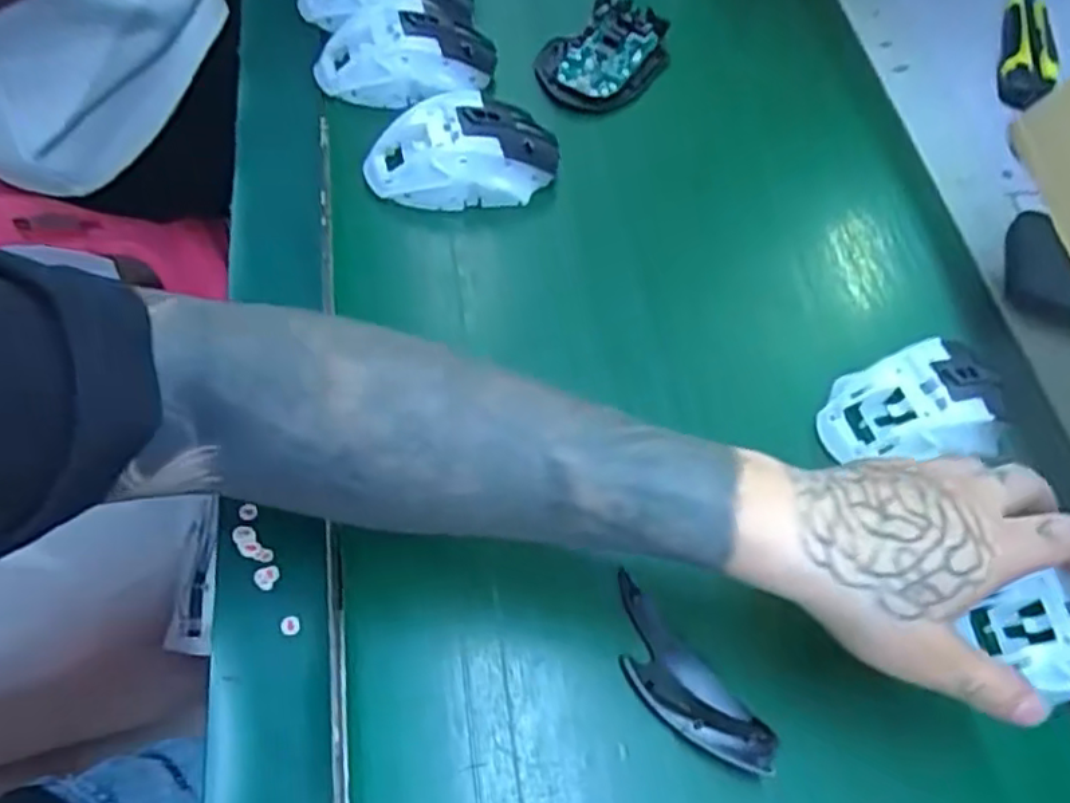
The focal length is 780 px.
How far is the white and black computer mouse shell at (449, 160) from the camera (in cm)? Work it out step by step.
Edges: (363, 161), (559, 161)
Real span ≈ 12.0 cm
Span in pixels = 559 − 363 = 196 px
Depth = focal length × real span / span in pixels = 780 × 12.0 / 196 = 47.8 cm
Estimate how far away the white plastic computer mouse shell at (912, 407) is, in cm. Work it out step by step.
Edges: (816, 414), (1005, 411)
Real span ≈ 10.1 cm
Span in pixels = √((1005 − 816)² + (414 − 411)²) = 189 px
Depth = focal length × real span / span in pixels = 780 × 10.1 / 189 = 41.7 cm
